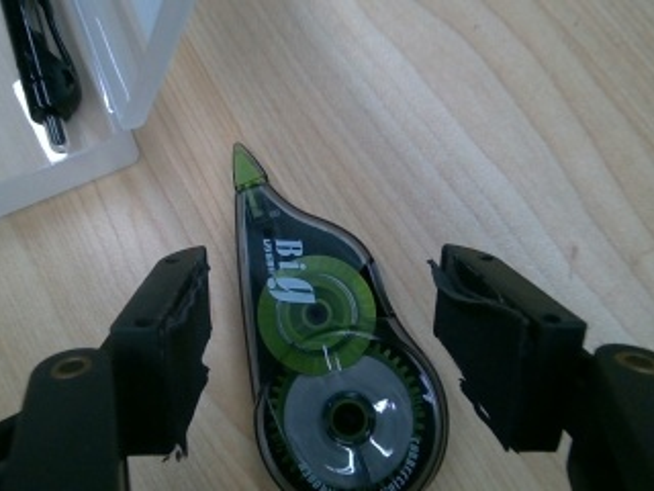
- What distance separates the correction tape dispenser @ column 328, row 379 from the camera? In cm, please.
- The distance from the camera to the correction tape dispenser @ column 328, row 379 is 11.2 centimeters.
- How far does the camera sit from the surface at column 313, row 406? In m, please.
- The distance between the lens and the surface at column 313, row 406 is 0.110 meters.
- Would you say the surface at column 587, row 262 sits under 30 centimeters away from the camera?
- yes
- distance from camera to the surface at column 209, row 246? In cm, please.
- In this image, the depth of the surface at column 209, row 246 is roughly 13.0 centimeters.
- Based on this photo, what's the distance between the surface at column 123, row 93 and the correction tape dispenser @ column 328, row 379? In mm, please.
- Measured in 3D, the distance from the surface at column 123, row 93 to the correction tape dispenser @ column 328, row 379 is 106 millimeters.
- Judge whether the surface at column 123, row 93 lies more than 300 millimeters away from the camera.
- no
